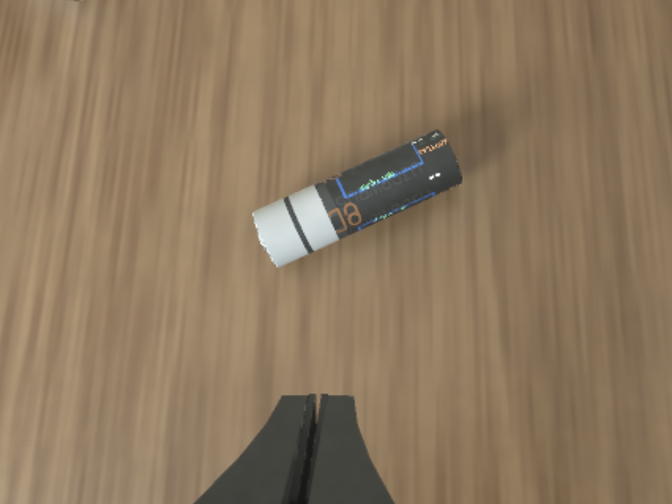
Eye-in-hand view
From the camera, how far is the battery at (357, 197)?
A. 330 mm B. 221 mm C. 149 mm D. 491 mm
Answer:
B
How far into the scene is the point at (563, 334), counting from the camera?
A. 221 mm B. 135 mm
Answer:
A
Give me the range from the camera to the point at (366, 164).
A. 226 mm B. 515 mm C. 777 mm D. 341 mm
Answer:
A
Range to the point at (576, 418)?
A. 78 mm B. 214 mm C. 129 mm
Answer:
B
